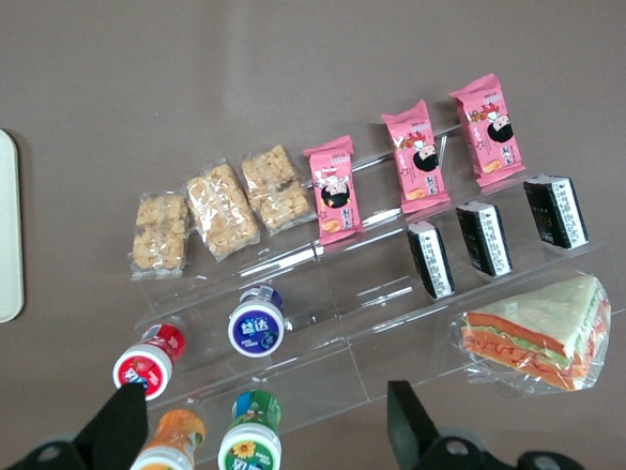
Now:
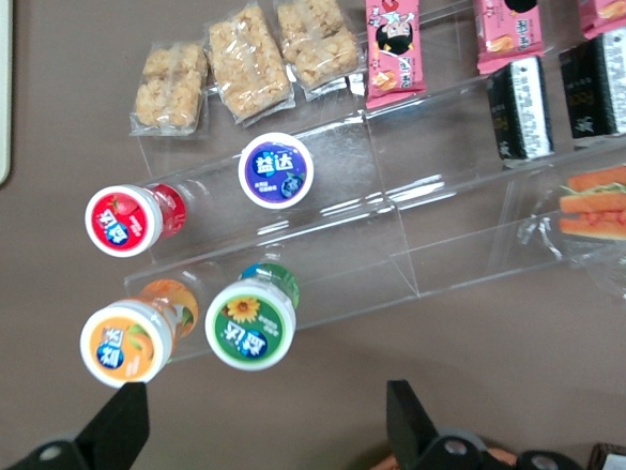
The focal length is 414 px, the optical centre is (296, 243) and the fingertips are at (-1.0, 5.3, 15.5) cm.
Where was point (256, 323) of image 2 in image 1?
[254, 458]
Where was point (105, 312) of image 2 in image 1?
[143, 460]
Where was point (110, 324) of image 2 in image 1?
[149, 469]
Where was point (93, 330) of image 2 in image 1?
out of view
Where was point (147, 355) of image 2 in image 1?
out of view
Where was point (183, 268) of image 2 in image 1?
[189, 397]
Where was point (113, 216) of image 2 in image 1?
[135, 373]
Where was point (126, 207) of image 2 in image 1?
[145, 365]
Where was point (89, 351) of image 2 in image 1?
out of view
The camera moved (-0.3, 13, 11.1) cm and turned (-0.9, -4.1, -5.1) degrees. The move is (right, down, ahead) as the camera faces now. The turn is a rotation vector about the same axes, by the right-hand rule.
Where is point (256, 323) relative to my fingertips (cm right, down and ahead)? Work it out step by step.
Same point in image 1: (254, 458)
Lens distortion: small
With the camera's turn undone = (254, 458) rotated by (0.9, 4.1, 5.1) degrees = (266, 445)
Disparity in y = 445 - 323 = 122 px
Pixels from centre = 445 - 243 = 202 px
Depth = (focal length · move down - pixels from centre · move ahead) / disparity = (414 · 13 - 202 · 11.1) / 122 = (5382 - 2242.2) / 122 = 3139.8 / 122 = 25.7 cm
Right of the camera = (x - centre x) · depth / focal length = (256 - 296) · 25.7 / 414 = -2.5 cm
Down from the camera = (y - centre y) · depth / focal length = (323 - 243) · 25.7 / 414 = 5.0 cm
Offset = (right, down, depth) - fingertips = (-2.5, 5.0, 25.7) - (-1.0, 5.3, 15.5) = (-1.5, -0.3, 10.2) cm
Would closing now pinch that exact spot? no
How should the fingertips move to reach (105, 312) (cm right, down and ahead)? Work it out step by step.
Same point in image 1: (143, 460)
Lens distortion: small
With the camera's turn undone = (143, 460) rotated by (0.9, 4.1, 5.1) degrees = (159, 434)
Disparity in y = 434 - 312 = 122 px
Pixels from centre = 434 - 243 = 191 px
Depth = (focal length · move down - pixels from centre · move ahead) / disparity = (414 · 13 - 191 · 11.1) / 122 = (5382 - 2120.1) / 122 = 3261.9 / 122 = 26.7 cm
Right of the camera ≈ -12.5 cm
Down from the camera ≈ 4.5 cm
Offset = (right, down, depth) - fingertips = (-12.5, 4.5, 26.7) - (-1.0, 5.3, 15.5) = (-11.5, -0.8, 11.2) cm
Would closing now pinch that exact spot? no
